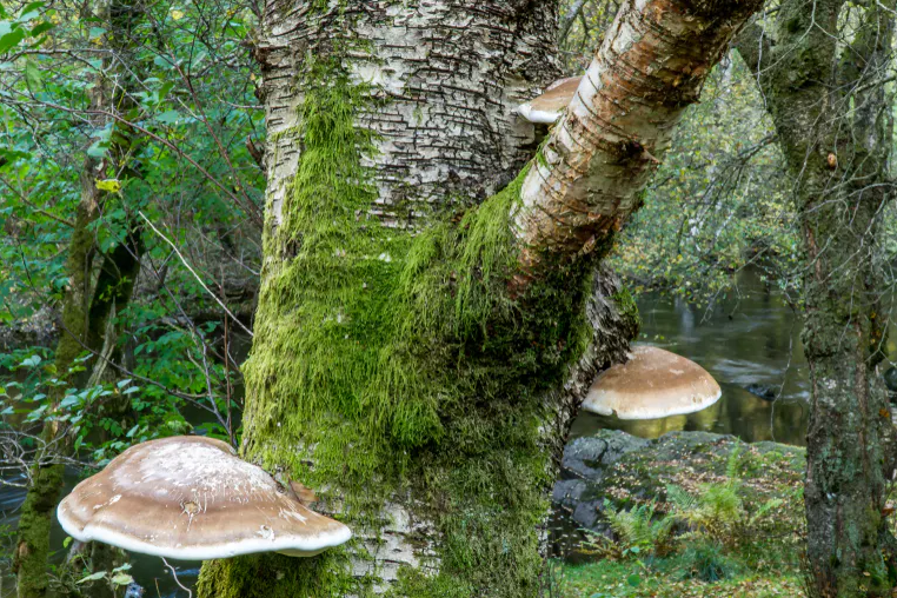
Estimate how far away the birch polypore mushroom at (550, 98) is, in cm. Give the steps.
Edges: (522, 116), (582, 77)
Real size: about 16.8 cm
Size in the image = sqrt((582 - 522)^2 + (116 - 77)^2) = 72 px
Focal length: about 720 px
Depth = focal length * real size / size in the image = 720 * 16.8 / 72 = 168.0 cm
